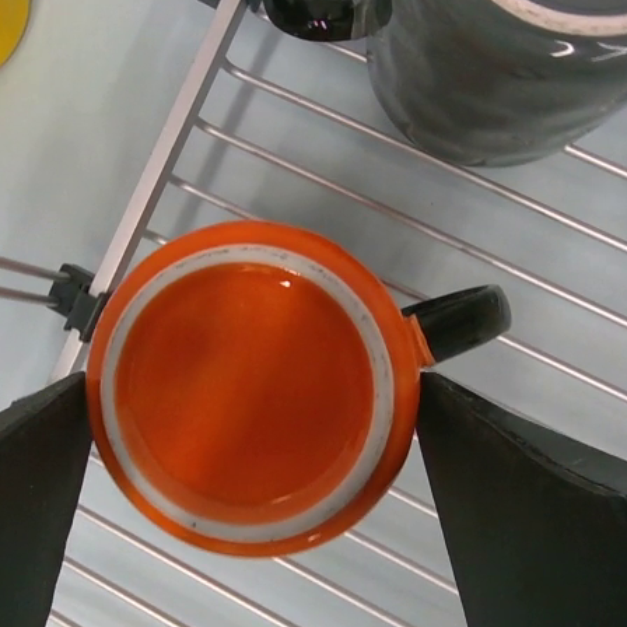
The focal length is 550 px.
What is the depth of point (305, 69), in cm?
24.5
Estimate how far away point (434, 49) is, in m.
0.13
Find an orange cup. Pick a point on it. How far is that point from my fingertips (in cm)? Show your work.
Where the fingertips would meet: pixel (253, 383), depth ≈ 14.9 cm
Orange cup: pixel (252, 388), depth ≈ 13.4 cm
Forward = object depth - fingertip depth = 13.4 - 14.9 = -1.5 cm
Right of the fingertips ≈ 0.0 cm
Down from the fingertips ≈ 0.0 cm
Total distance = √(forward² + right² + down²) = √((-1.5)² + 0.0² + 0.0²) = 1.5 cm
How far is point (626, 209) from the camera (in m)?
0.23
